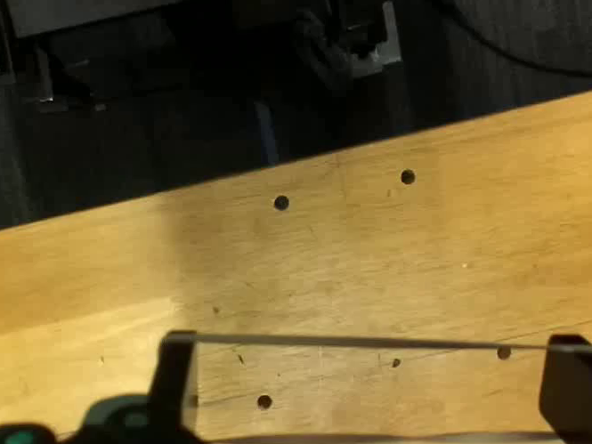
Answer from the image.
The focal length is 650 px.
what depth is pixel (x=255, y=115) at 124.4 cm
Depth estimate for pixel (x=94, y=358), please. 43.0 cm
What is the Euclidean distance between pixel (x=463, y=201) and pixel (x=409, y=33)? 88.4 cm
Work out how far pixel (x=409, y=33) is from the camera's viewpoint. 124.2 cm
